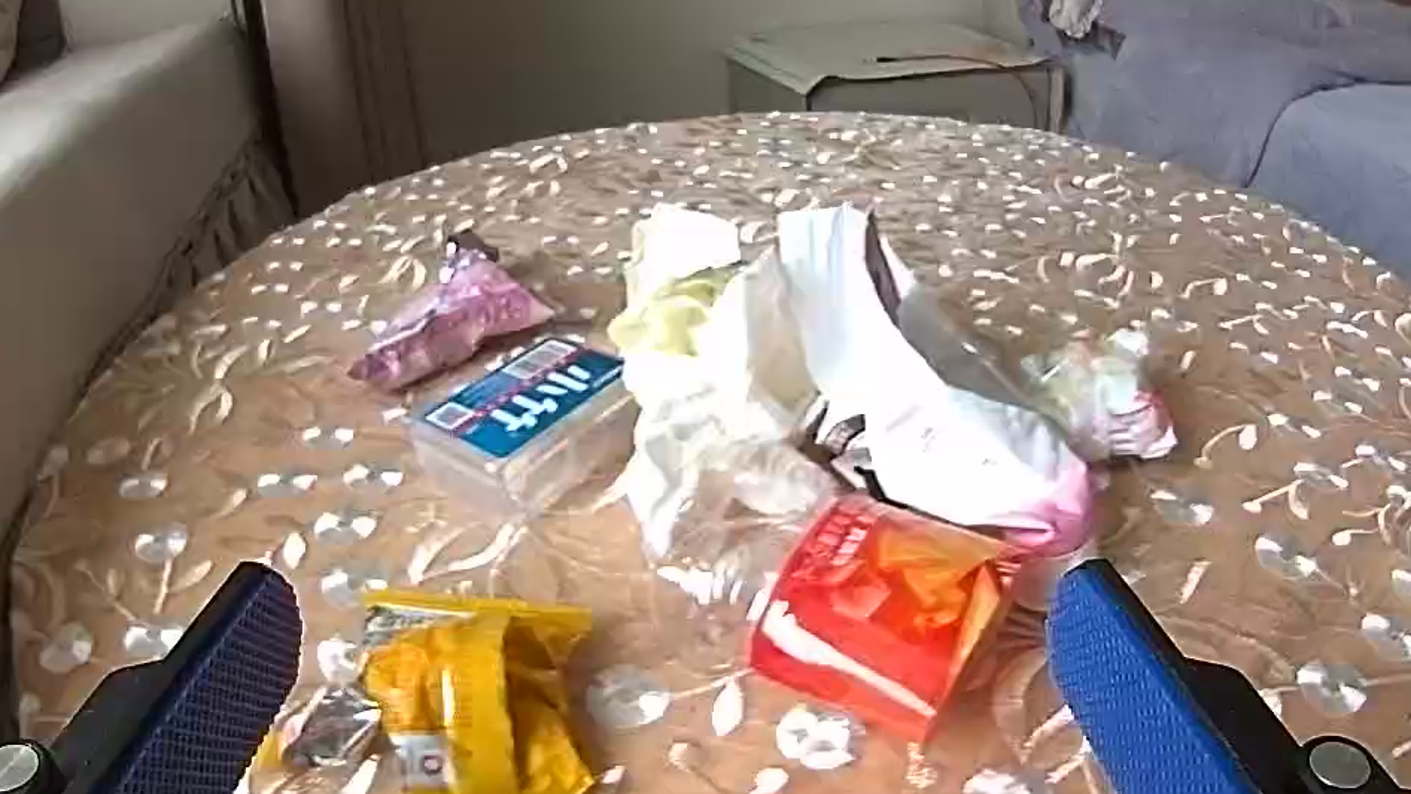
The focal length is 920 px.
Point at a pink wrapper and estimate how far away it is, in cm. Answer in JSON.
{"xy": [468, 307], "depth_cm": 42.0}
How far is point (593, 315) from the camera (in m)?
0.470
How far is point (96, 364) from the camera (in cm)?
46.4
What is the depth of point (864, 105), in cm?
132.9
